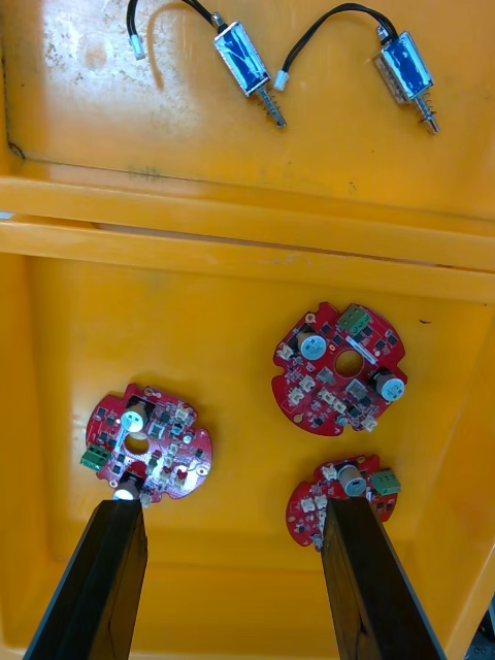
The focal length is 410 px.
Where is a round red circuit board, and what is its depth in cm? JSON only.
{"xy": [160, 443], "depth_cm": 28.3}
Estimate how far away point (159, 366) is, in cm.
27.4
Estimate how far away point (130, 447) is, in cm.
28.9
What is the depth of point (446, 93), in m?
0.219
